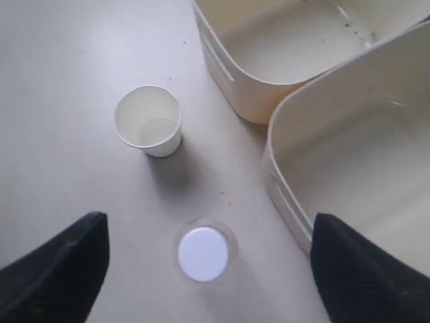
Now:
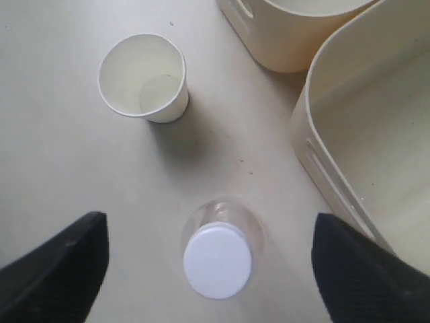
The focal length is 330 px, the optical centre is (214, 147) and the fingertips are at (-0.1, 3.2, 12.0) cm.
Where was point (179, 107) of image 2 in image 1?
[174, 144]
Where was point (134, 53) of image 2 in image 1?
[142, 99]
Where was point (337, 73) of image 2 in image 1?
[297, 128]
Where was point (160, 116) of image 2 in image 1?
[158, 150]
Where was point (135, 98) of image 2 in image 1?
[138, 134]
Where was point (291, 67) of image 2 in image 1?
[263, 120]
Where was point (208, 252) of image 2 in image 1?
[197, 245]
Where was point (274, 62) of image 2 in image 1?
[250, 116]
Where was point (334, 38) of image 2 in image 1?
[289, 100]
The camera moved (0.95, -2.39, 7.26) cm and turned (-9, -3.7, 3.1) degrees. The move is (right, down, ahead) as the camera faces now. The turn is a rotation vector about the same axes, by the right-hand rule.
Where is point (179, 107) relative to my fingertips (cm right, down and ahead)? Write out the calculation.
Same point in image 1: (174, 144)
Lens distortion: small
Without the rotation = (174, 144) rotated by (9, 3.7, -3.1) degrees = (194, 93)
Shift in x = 194 - 179 = 15 px
Pixels from centre = 194 - 214 = -20 px
Depth = (focal length * move right - pixels from centre * move ahead) / shift = (330 * 0.95 - (-20) * 7.26) / 15 = (313.5 - (-145.2)) / 15 = 458.7 / 15 = 30.6 cm
Right of the camera = (x - centre x) * depth / focal length = (179 - 214) * 30.6 / 330 = -3.2 cm
Down from the camera = (y - centre y) * depth / focal length = (107 - 147) * 30.6 / 330 = -3.7 cm
From the fingertips = (right, down, depth) - fingertips = (-3.2, -3.7, 30.6) - (-0.1, 3.2, 12.0) = (-3.1, -6.9, 18.6) cm
Would the fingertips close on that exact spot? no
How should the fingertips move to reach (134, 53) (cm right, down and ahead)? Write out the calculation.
Same point in image 1: (142, 99)
Lens distortion: small
Without the rotation = (142, 99) rotated by (9, 3.7, -3.1) degrees = (158, 49)
Shift in x = 158 - 134 = 24 px
Pixels from centre = 158 - 214 = -56 px
Depth = (focal length * move right - pixels from centre * move ahead) / shift = (330 * 0.95 - (-56) * 7.26) / 24 = (313.5 - (-406.56)) / 24 = 720.06 / 24 = 30.0 cm
Right of the camera = (x - centre x) * depth / focal length = (134 - 214) * 30.0 / 330 = -7.3 cm
Down from the camera = (y - centre y) * depth / focal length = (53 - 147) * 30.0 / 330 = -8.5 cm
From the fingertips = (right, down, depth) - fingertips = (-7.3, -8.5, 30.0) - (-0.1, 3.2, 12.0) = (-7.2, -11.7, 18.0) cm
Would the fingertips close on that exact spot? no
